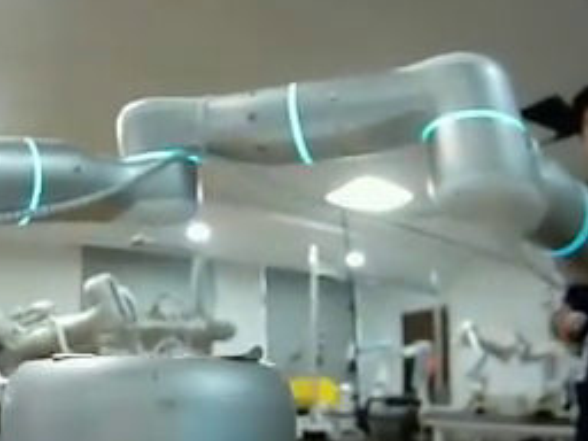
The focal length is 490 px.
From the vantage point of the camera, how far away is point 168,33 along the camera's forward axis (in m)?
2.331

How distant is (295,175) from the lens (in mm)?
3985

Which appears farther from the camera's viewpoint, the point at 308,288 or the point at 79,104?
the point at 308,288

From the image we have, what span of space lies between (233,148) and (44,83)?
245.0 cm

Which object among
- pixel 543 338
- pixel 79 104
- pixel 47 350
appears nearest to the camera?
pixel 47 350

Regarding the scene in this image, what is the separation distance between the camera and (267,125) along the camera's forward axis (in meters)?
0.566

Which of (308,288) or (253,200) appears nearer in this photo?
(253,200)

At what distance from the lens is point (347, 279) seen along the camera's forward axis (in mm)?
5226

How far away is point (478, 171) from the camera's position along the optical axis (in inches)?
19.05

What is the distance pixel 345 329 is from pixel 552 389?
2440mm

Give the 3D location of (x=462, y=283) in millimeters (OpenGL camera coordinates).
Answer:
(1850, -571, -5072)

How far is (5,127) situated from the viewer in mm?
2839

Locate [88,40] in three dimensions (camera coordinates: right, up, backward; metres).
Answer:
(-0.967, 0.992, -2.261)

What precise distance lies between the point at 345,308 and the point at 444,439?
220.2cm

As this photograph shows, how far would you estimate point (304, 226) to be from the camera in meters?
5.187

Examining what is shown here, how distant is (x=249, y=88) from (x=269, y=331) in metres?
2.768

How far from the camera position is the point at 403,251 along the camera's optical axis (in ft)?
18.348

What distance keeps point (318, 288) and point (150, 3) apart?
11.628 ft

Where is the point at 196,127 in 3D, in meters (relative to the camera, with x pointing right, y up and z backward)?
(-0.113, 0.116, -0.584)

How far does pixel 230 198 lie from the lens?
4348 mm

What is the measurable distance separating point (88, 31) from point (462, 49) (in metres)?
1.952

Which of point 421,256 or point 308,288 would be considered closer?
point 308,288

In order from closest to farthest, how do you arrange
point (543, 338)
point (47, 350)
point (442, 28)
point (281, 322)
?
point (47, 350), point (442, 28), point (543, 338), point (281, 322)
